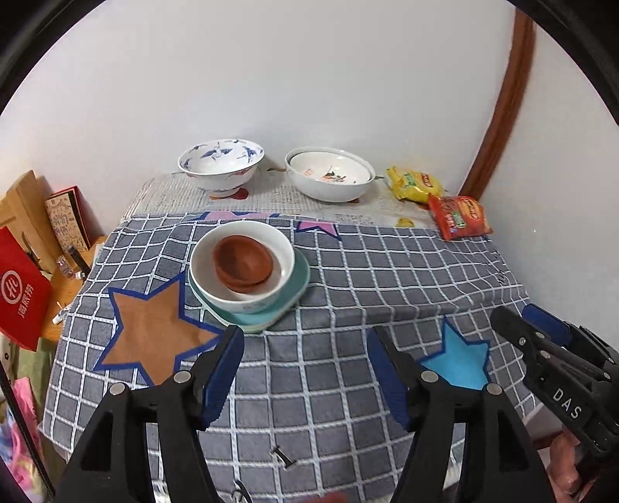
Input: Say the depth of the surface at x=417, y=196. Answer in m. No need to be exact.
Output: I'd estimate 0.53 meters.
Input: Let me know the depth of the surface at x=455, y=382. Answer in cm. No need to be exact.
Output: 26 centimeters or so.
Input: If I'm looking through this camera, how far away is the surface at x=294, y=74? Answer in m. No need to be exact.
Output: It's about 0.40 meters away.
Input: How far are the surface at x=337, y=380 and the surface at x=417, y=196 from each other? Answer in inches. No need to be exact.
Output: Straight line: 19 inches.
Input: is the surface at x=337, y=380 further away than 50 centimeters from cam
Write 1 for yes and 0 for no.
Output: 0
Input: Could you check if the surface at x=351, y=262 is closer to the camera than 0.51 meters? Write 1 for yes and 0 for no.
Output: 1
